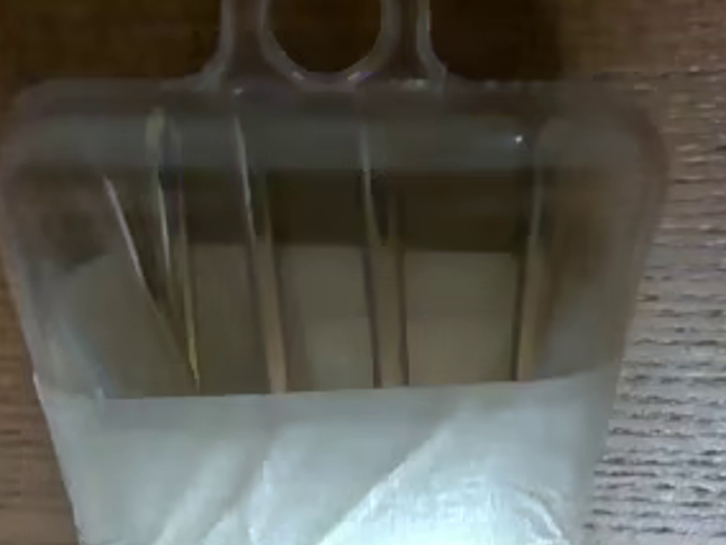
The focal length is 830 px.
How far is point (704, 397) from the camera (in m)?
0.123
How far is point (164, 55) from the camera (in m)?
0.108
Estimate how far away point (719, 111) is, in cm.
10.5
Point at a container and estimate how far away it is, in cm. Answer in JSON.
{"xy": [323, 254], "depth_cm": 10.9}
